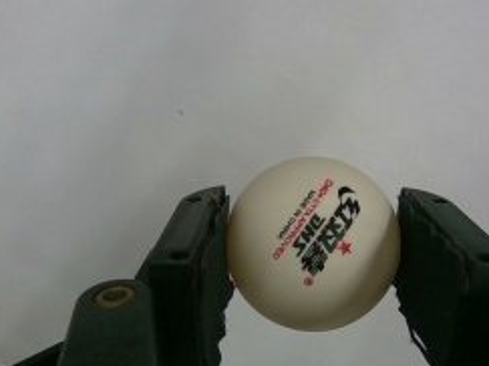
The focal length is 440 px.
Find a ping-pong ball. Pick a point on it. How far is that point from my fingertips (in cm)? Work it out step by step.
Where the fingertips would meet: pixel (311, 234), depth ≈ 11.2 cm
Ping-pong ball: pixel (314, 226), depth ≈ 7.7 cm
Ahead = object depth − fingertip depth = 7.7 − 11.2 = -3.5 cm
Right of the fingertips ≈ -0.3 cm
Down from the fingertips ≈ -0.4 cm
Straight-line distance = √(ahead² + right² + down²) = √((-3.5)² + (-0.3)² + (-0.4)²) = 3.5 cm
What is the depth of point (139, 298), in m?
0.066
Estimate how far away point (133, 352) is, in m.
0.055
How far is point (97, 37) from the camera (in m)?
0.206
